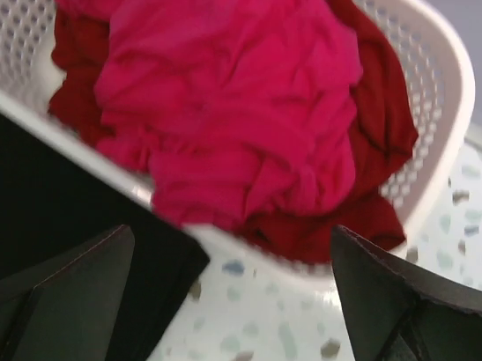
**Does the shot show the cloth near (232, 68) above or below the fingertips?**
The cloth near (232, 68) appears above the fingertips in the shot.

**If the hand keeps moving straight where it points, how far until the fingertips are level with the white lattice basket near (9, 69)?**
The white lattice basket near (9, 69): 15.5 centimetres.

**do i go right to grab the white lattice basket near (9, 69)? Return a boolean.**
False

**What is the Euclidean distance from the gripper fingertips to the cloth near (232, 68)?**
roughly 12.8 centimetres

